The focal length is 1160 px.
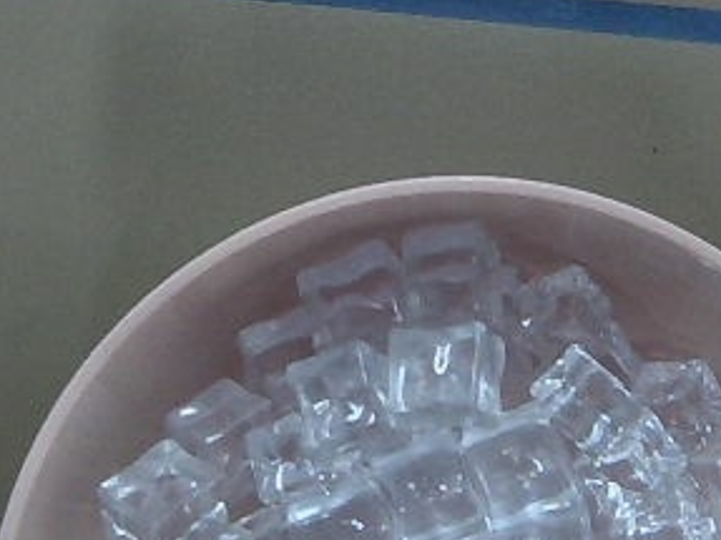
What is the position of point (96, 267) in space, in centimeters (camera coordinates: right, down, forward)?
(-7.9, -0.1, 34.7)

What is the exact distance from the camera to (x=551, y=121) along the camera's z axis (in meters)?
0.342

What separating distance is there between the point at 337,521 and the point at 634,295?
0.300 feet

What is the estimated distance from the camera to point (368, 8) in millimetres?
343

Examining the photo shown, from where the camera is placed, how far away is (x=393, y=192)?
24.7 centimetres

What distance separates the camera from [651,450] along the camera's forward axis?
287 mm

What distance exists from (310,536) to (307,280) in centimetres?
6.3

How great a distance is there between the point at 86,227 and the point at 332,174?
0.075 meters

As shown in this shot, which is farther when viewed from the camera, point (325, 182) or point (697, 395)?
point (325, 182)

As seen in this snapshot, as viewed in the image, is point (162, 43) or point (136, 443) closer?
point (136, 443)

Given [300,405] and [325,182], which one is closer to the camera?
[300,405]

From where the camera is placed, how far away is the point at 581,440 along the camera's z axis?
11.28 inches

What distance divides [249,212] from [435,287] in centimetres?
8.3

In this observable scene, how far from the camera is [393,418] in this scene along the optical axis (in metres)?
0.282

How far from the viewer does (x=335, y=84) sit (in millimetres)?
344

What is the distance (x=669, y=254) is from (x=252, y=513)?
0.122 metres

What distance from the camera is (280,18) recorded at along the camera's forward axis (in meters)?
0.344

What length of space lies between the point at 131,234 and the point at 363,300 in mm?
93

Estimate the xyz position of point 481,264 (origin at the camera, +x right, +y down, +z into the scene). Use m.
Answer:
(0.029, -0.001, 0.284)

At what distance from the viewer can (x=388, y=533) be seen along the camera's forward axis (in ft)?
0.933

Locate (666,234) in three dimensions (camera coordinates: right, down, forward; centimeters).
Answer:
(6.5, -0.8, 24.6)
